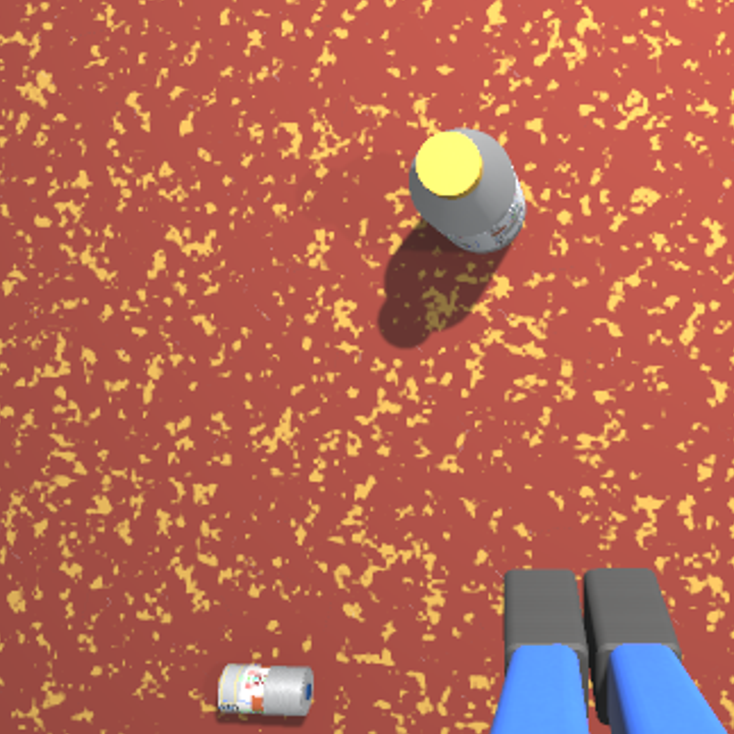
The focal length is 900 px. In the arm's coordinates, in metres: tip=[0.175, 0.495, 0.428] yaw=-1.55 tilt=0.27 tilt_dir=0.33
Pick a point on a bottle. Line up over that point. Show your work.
Bottle: at (466, 189)
Spot straight below the gripper: (579, 402)
Error right in the image ≈ -0.049 m
Error up in the image ≈ 0.107 m
Image right, in the arm's axes = (cos(yaw), sin(yaw)) = (cos(-1.55), sin(-1.55)) = (0.021, -1.000)
Image up, in the arm's axes = (-sin(yaw), cos(yaw)) = (1.000, 0.021)
Move = error right · image right + error up · image up = -0.049 · (0.021, -1.000) + 0.107 · (1.000, 0.021) = (0.106, 0.051) m
Target = tip + move = (0.175, 0.495) + (0.106, 0.051) = (0.281, 0.546) m
Distance to move = √(0.106² + 0.051²) = 0.118 m
Lined up already (within 0.02 m)? 0.118 ≥ 0.02, so no
